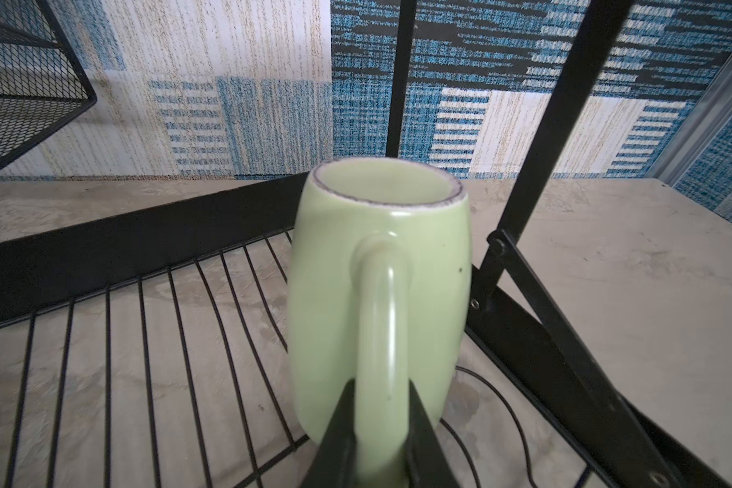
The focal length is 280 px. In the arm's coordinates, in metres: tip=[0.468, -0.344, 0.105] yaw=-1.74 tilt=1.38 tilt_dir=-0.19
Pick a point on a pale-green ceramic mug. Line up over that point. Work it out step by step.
Pale-green ceramic mug: pixel (379, 276)
Going straight down, the gripper lands at: (381, 395)
Offset right in the picture ≈ -0.006 m
Offset up in the picture ≈ 0.007 m
Picture right, in the arm's axes = (cos(yaw), sin(yaw)) = (cos(-1.74), sin(-1.74)) = (-0.168, -0.986)
Picture up, in the arm's axes = (-sin(yaw), cos(yaw)) = (0.986, -0.168)
Move = offset right * picture right + offset up * picture up = -0.006 * (-0.168, -0.986) + 0.007 * (0.986, -0.168) = (0.008, 0.005) m
Target = tip + move = (0.468, -0.344) + (0.008, 0.005) = (0.476, -0.339) m
Distance to move = sqrt(0.008^2 + 0.005^2) = 0.009 m
Lined up to begin with (within 0.02 m)? 0.009 < 0.02, so yes
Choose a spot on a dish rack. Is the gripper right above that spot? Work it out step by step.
Dish rack: pixel (198, 241)
Going straight down, the gripper lands at: (381, 395)
Offset right in the picture ≈ -0.137 m
Offset up in the picture ≈ 0.123 m
Picture right, in the arm's axes = (cos(yaw), sin(yaw)) = (cos(-1.74), sin(-1.74)) = (-0.168, -0.986)
Picture up, in the arm's axes = (-sin(yaw), cos(yaw)) = (0.986, -0.168)
Move = offset right * picture right + offset up * picture up = -0.137 * (-0.168, -0.986) + 0.123 * (0.986, -0.168) = (0.144, 0.114) m
Target = tip + move = (0.468, -0.344) + (0.144, 0.114) = (0.612, -0.230) m
Distance to move = sqrt(0.144^2 + 0.114^2) = 0.184 m
Lined up (within 0.02 m)? 0.184 >= 0.02, so no
